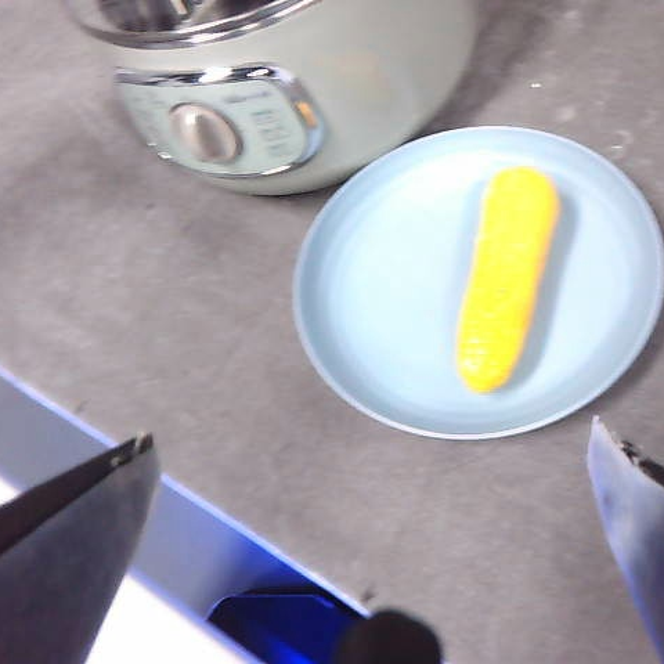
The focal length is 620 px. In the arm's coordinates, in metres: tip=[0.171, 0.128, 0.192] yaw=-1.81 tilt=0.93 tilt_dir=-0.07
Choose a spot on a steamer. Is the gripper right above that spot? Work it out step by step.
Steamer: pixel (273, 83)
Where the gripper would land: (463, 590)
Error right in the picture ~ -0.073 m
Error up in the picture ~ 0.230 m
Picture right, in the arm's axes = (cos(yaw), sin(yaw)) = (cos(-1.81), sin(-1.81)) = (-0.237, -0.972)
Picture up, in the arm's axes = (-sin(yaw), cos(yaw)) = (0.972, -0.237)
Move = error right * picture right + error up * picture up = -0.073 * (-0.237, -0.972) + 0.230 * (0.972, -0.237) = (0.241, 0.016) m
Target = tip + move = (0.171, 0.128) + (0.241, 0.016) = (0.412, 0.144) m
Length of the move = sqrt(0.241**2 + 0.016**2) = 0.242 m
Lined up (within 0.02 m)? 0.242 >= 0.02, so no
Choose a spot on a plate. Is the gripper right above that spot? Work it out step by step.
Plate: pixel (368, 291)
Where the gripper would land: (463, 590)
Error right in the picture ~ -0.045 m
Error up in the picture ~ 0.167 m
Picture right, in the arm's axes = (cos(yaw), sin(yaw)) = (cos(-1.81), sin(-1.81)) = (-0.237, -0.972)
Picture up, in the arm's axes = (-sin(yaw), cos(yaw)) = (0.972, -0.237)
Move = error right * picture right + error up * picture up = -0.045 * (-0.237, -0.972) + 0.167 * (0.972, -0.237) = (0.173, 0.004) m
Target = tip + move = (0.171, 0.128) + (0.173, 0.004) = (0.344, 0.132) m
Length of the move = sqrt(0.173**2 + 0.004**2) = 0.173 m
Lined up (within 0.02 m)? 0.173 >= 0.02, so no
